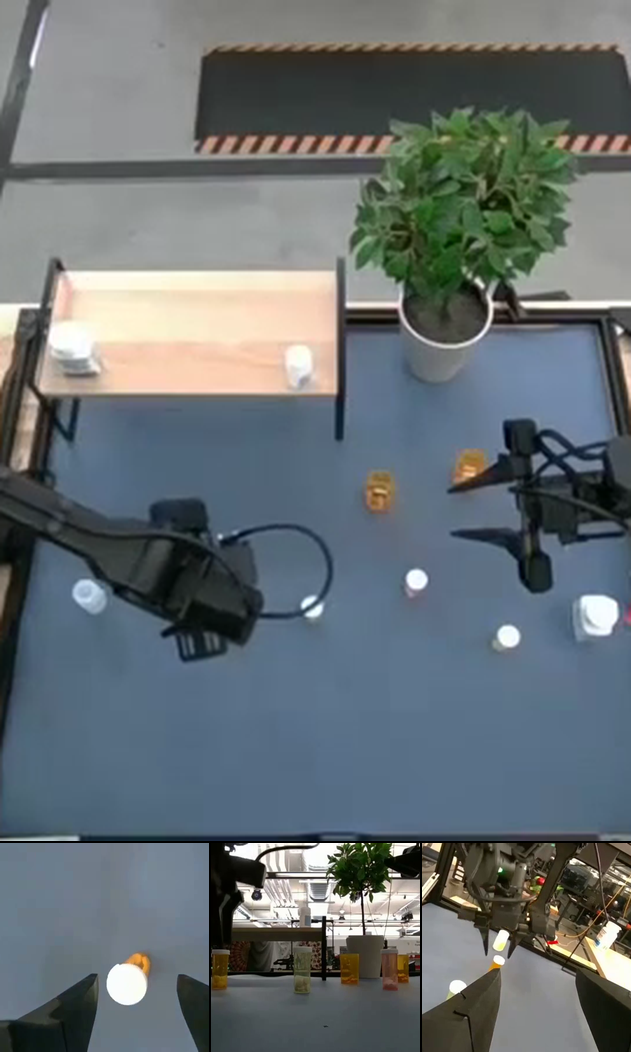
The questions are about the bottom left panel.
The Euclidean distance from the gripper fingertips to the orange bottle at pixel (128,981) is 0.9cm.
